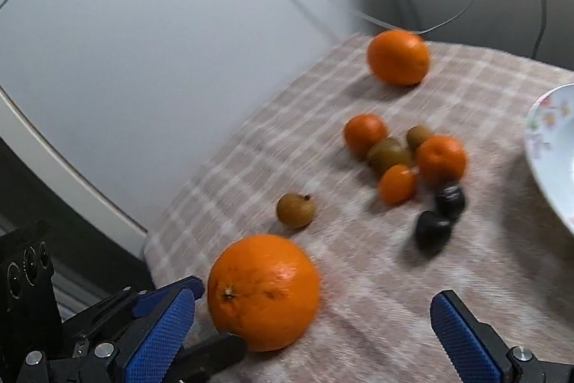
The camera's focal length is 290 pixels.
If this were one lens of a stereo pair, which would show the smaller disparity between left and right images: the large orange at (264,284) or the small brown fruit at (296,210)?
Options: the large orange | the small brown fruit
the small brown fruit
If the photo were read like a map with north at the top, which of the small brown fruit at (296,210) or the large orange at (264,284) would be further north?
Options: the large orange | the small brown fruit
the small brown fruit
